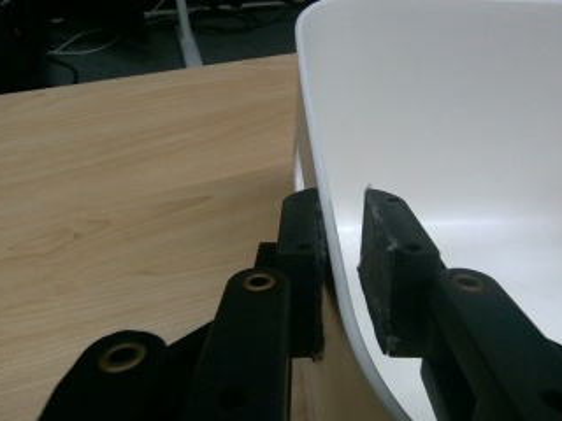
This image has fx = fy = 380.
Prompt: How far away does the tub at pixel column 503, row 132 sit from the point where this was shot? Use millimetres. Format: JSON
Response: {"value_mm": 226}

Prompt: Am I right that the spot at pixel column 85, row 172 is closer to the camera than the spot at pixel column 130, row 239, or not? Format: JSON
Response: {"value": false}

Prompt: What distance separates the spot at pixel column 482, row 339 from the camera? Use millimetres. Format: JSON
Response: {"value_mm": 54}

Prompt: From where this photo was taken, how far away is the spot at pixel column 450, row 64? Use millimetres. Format: JSON
Response: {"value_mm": 200}

Prompt: Tell me how far into the scene the spot at pixel column 111, row 330 sits, measured from the camera. Use millimetres. Format: JSON
Response: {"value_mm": 220}

Prompt: The spot at pixel column 151, row 60 — depth? Use millimetres. Format: JSON
Response: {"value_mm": 1659}

Prompt: Is the spot at pixel column 371, row 142 in excess of 100mm from the lens? Format: JSON
Response: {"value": true}

